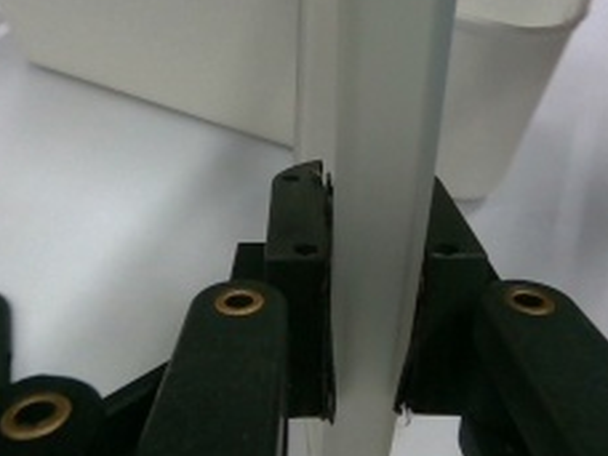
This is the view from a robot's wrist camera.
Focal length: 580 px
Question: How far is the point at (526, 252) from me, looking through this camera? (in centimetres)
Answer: approximately 24.4 cm

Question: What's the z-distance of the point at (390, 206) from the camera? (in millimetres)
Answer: approximately 67 mm

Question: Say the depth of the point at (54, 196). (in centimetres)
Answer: approximately 25.9 cm

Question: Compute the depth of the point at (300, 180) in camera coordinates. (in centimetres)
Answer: approximately 12.1 cm

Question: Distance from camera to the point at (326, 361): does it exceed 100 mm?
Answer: no

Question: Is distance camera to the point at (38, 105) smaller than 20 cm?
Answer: no

